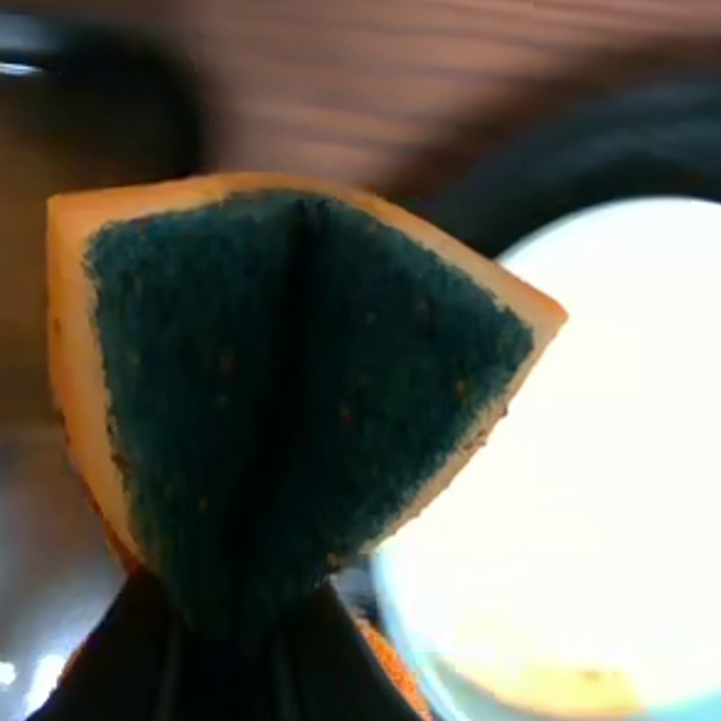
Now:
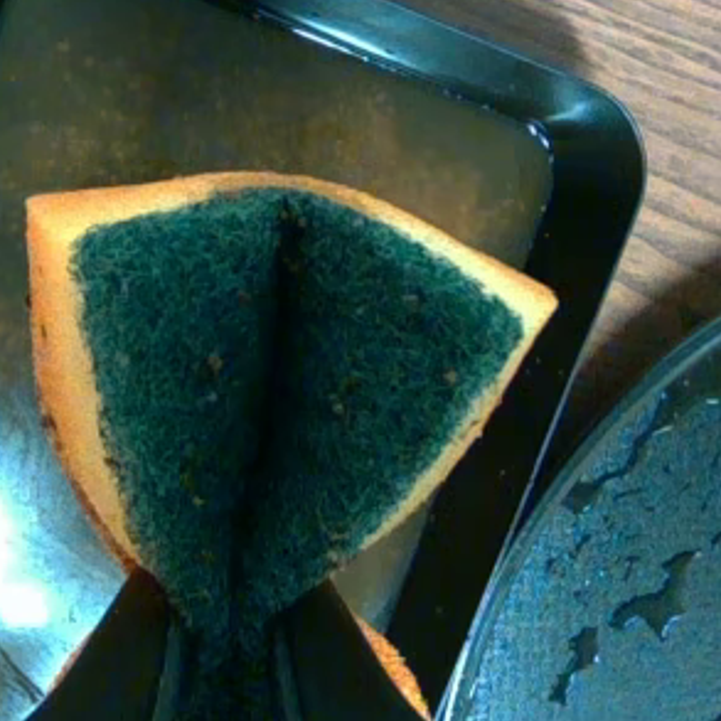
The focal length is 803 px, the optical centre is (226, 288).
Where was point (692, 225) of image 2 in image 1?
[351, 147]
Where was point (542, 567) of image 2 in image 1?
hidden
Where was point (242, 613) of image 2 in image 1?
on the gripper
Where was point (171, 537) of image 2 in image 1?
on the gripper
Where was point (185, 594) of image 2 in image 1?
on the gripper
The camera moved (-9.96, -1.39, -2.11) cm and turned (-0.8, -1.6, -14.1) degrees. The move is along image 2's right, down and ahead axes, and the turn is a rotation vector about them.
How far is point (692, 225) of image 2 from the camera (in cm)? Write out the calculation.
Same point in image 1: (351, 147)
Lens distortion: small
Without the rotation = (351, 147) rotated by (0.8, 1.6, 14.1) degrees = (406, 173)
Parallax in x = 406 - 692 = -286 px
Pixels from centre = 406 - 226 = 180 px
Depth = (focal length * move right - pixels from centre * move ahead) / parallax = (803 * (-9.96) - 180 * (-2.11)) / (-286) = (-7997.88 - (-379.8)) / (-286) = -7618.08 / (-286) = 26.6 cm
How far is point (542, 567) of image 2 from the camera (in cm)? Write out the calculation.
Same point in image 1: hidden, so can't triangulate
Depth by eye ≈ 26.5 cm
